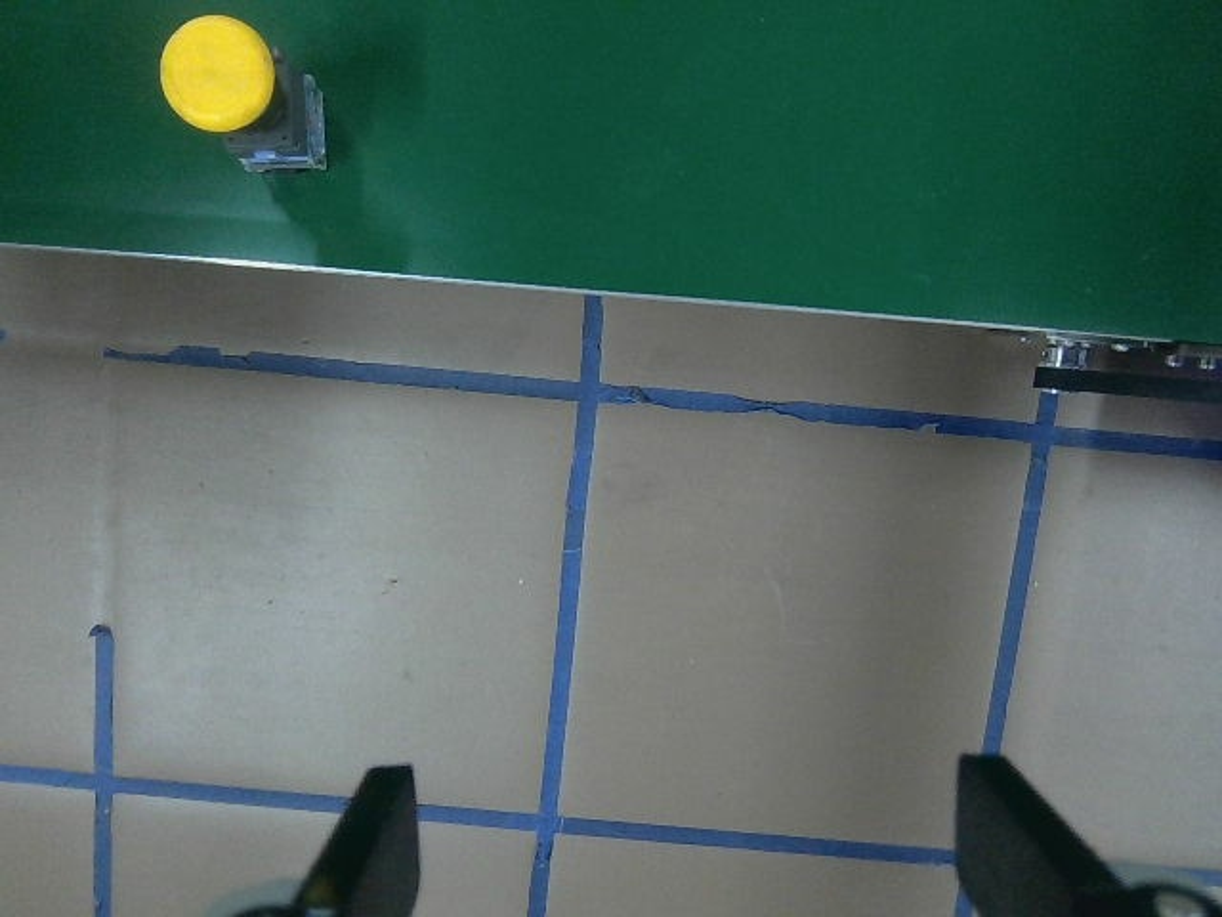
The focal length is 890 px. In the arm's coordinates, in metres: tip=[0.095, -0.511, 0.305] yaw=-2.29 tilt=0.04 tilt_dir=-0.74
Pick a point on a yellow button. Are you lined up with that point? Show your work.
Yellow button: pixel (218, 71)
Spot straight below the gripper: (639, 526)
Error right in the picture ~ -0.149 m
Error up in the picture ~ 0.186 m
Picture right, in the arm's axes = (cos(yaw), sin(yaw)) = (cos(-2.29), sin(-2.29)) = (-0.659, -0.752)
Picture up, in the arm's axes = (-sin(yaw), cos(yaw)) = (0.752, -0.659)
Move = error right * picture right + error up * picture up = -0.149 * (-0.659, -0.752) + 0.186 * (0.752, -0.659) = (0.238, -0.011) m
Target = tip + move = (0.095, -0.511) + (0.238, -0.011) = (0.333, -0.522) m
Distance to move = sqrt(0.238**2 + (-0.011)**2) = 0.238 m
Lined up (within 0.02 m)? 0.238 >= 0.02, so no
